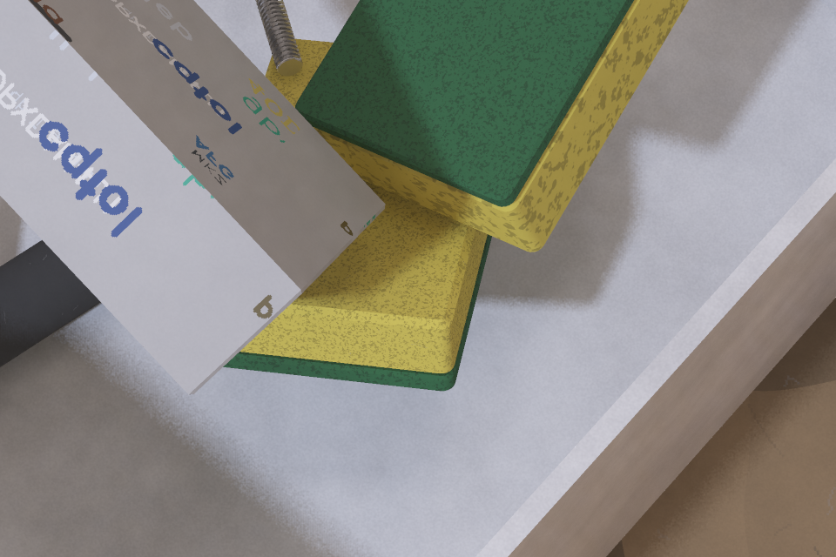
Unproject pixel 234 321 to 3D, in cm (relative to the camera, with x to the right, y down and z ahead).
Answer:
(-4.4, 1.0, 77.4)

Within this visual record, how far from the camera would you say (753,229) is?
992mm

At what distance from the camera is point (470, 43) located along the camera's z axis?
2.855ft

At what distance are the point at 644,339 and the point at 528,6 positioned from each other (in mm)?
145

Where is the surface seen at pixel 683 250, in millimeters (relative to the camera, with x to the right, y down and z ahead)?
(81, -9, 987)

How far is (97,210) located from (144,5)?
0.243ft

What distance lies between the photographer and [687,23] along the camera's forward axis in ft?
3.337

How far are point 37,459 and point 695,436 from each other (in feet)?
0.631

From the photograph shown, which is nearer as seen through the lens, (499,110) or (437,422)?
(499,110)

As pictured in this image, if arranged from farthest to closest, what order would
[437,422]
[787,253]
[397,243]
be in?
[437,422] → [397,243] → [787,253]

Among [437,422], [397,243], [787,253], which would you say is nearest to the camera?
[787,253]

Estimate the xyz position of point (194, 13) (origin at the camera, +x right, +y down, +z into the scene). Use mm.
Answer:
(-59, -70, 851)

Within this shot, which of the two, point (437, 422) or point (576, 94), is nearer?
point (576, 94)

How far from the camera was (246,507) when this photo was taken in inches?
37.24

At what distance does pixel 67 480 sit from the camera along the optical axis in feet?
3.100

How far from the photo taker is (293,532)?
0.944m

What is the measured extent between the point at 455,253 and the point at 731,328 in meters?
0.091

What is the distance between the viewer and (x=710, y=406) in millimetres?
909

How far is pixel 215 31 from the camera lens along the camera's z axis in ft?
2.799

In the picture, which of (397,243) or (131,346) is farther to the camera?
(131,346)

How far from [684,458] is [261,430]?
125 millimetres

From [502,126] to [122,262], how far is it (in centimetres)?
12.8

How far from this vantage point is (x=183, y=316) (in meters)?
0.776
